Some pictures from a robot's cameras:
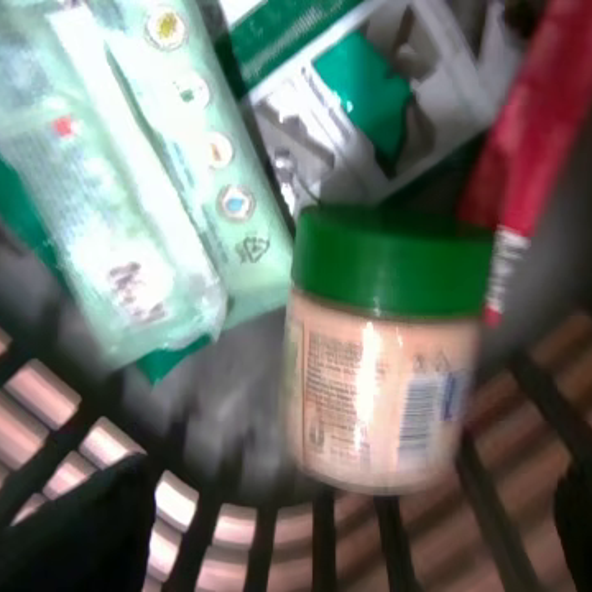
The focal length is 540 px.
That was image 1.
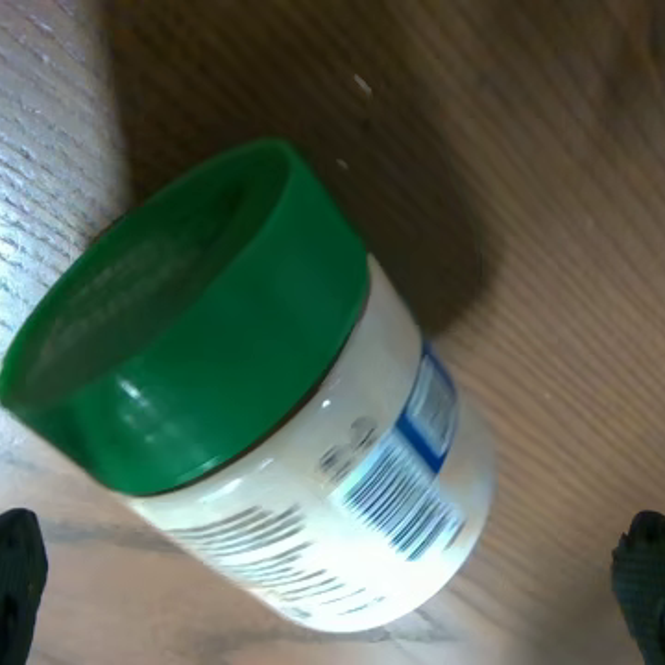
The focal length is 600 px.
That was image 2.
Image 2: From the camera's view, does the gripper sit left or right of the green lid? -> Right
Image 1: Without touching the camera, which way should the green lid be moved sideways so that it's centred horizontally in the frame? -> Left
